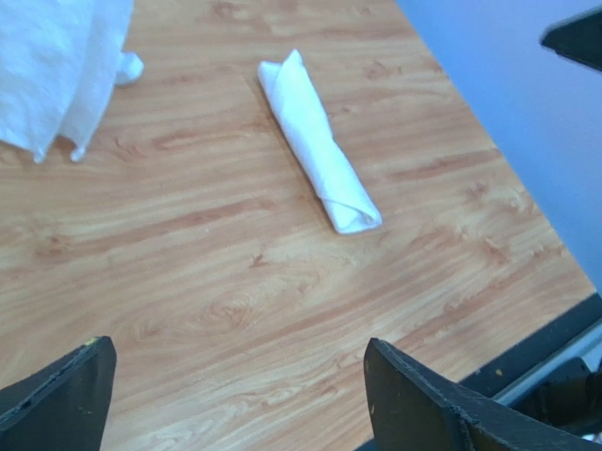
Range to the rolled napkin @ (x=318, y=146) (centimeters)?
Approximately 56.8 centimeters.
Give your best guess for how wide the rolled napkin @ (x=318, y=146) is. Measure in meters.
Approximately 0.049 meters.
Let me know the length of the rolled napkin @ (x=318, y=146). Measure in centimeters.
Approximately 22.6 centimeters.
